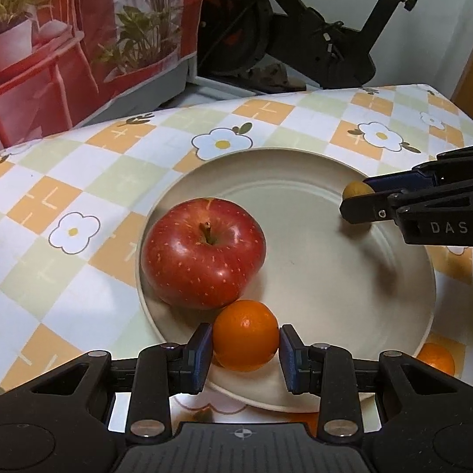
Would the red apple at (203, 252) make it through a 20 mm-wide passage? Yes or no?
Answer: no
Quick one: the small yellow-brown fruit at (354, 189) or the exercise bike at (295, 45), which is farther out from the camera?
Answer: the exercise bike
Please report the distance between the lens and the cream plate at (338, 274). Roughly is fine.
Answer: 224 mm
